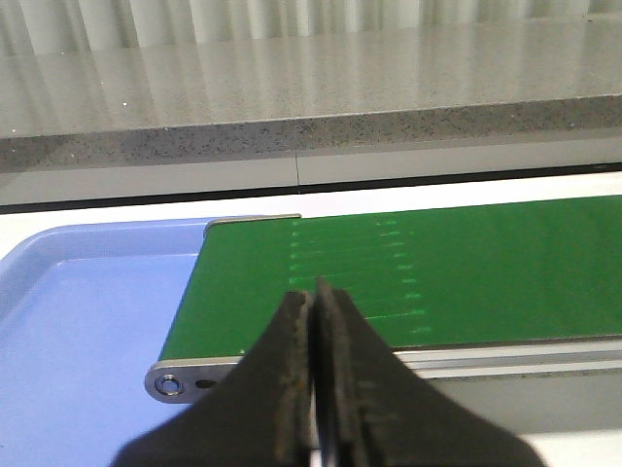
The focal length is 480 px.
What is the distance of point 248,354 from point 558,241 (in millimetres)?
301

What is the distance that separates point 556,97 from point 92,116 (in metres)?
0.54

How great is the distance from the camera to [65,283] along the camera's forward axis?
1.459 ft

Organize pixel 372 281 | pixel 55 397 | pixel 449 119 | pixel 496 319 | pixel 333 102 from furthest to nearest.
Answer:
pixel 333 102, pixel 449 119, pixel 55 397, pixel 372 281, pixel 496 319

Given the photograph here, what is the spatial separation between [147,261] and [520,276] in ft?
1.10

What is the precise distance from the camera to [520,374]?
25.7cm

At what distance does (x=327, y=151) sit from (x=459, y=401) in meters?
0.35

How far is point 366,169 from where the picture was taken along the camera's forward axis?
0.58 metres

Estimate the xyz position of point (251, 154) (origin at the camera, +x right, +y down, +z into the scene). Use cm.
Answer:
(-7.1, -6.7, 55.7)

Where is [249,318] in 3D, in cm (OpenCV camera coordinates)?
(-3.7, 6.4, 28.6)

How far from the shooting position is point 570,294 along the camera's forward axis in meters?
0.28

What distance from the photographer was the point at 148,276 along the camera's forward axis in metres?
0.44

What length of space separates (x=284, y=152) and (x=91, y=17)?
2.278ft

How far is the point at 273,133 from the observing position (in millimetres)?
543

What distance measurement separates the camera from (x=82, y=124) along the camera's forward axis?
570mm

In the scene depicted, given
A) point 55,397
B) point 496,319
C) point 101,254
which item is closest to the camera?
point 496,319

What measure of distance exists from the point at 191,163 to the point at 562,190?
0.42m

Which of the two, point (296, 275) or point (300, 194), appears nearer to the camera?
point (296, 275)

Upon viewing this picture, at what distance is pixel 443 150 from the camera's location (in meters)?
0.56

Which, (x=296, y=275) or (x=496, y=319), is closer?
(x=496, y=319)

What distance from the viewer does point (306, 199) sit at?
1.828ft

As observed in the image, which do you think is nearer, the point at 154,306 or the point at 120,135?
the point at 154,306

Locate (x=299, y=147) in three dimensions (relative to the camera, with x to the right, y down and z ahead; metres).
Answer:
(-0.014, -0.075, 0.552)
